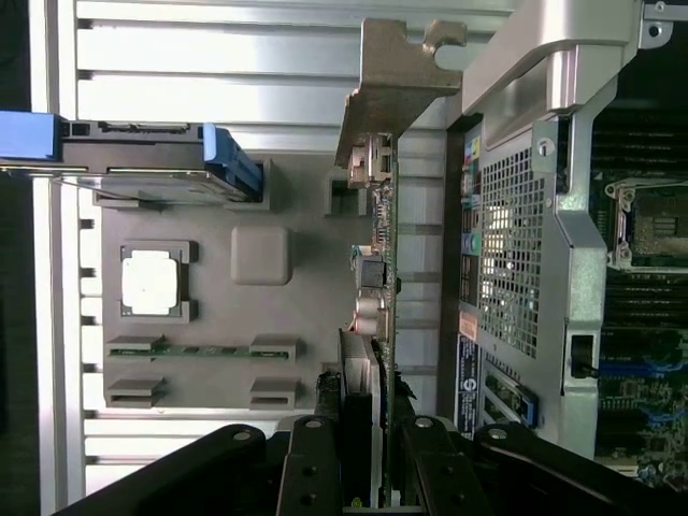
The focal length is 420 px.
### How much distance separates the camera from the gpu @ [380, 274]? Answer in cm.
14.6

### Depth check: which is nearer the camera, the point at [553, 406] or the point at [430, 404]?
point at [553, 406]

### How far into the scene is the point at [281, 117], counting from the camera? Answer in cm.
34.4

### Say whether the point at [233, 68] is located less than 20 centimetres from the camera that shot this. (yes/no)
no

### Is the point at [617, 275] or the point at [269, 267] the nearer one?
point at [269, 267]

